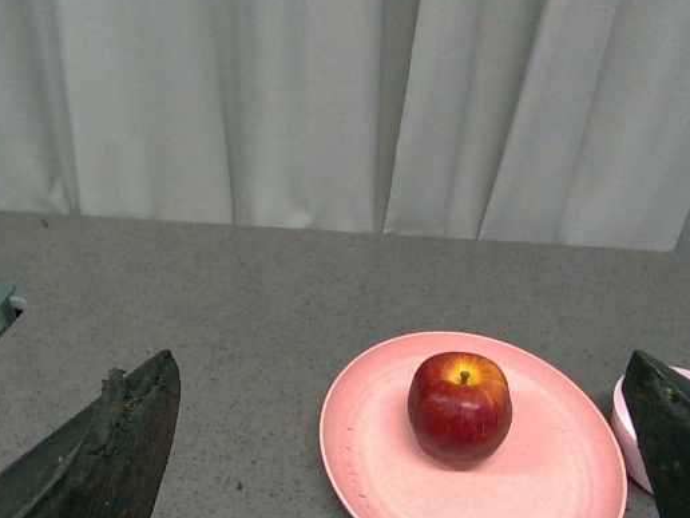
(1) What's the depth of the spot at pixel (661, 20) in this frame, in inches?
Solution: around 22.2 in
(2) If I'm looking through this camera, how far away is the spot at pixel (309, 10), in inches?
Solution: around 22.3 in
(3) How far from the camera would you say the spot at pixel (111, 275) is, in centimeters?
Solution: around 60.4 cm
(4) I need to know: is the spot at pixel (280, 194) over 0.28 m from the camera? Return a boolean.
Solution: true
